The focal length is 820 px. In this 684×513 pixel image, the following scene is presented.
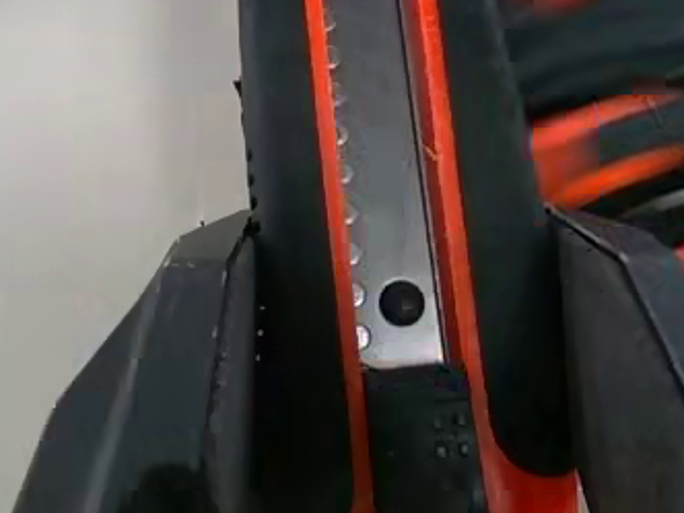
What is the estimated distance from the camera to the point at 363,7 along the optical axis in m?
0.104

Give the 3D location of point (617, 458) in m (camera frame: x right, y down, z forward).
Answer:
(0.025, 0.018, 0.074)

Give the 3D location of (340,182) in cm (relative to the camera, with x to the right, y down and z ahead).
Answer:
(0.0, -0.9, 9.5)

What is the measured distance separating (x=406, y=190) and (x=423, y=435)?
2.8 cm

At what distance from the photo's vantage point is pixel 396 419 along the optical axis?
87 mm

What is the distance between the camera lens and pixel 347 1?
104 millimetres

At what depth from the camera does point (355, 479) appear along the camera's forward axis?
8.5 cm

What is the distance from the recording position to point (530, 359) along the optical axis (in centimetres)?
8.8

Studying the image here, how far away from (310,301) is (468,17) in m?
0.042

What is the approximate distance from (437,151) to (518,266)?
0.017 metres

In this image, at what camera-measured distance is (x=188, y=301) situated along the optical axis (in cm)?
7.2

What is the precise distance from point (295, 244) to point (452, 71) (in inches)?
1.16

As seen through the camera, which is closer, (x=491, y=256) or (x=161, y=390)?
(x=161, y=390)

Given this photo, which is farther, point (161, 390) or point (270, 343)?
point (270, 343)

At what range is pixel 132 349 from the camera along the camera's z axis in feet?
0.224

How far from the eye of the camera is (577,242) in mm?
84

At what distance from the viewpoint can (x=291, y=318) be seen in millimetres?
89

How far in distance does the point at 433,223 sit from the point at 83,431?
1.84 inches

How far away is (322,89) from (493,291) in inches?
1.25

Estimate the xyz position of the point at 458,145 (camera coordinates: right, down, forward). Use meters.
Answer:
(0.014, -0.013, 0.096)
